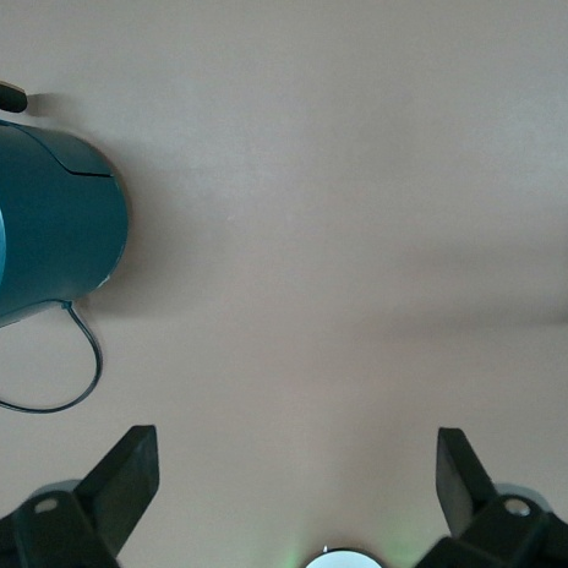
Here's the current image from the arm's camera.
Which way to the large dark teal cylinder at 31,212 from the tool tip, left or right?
left

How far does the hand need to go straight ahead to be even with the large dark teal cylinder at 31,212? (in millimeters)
around 279mm

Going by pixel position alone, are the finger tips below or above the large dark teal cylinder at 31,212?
below

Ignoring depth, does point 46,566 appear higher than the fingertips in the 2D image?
no

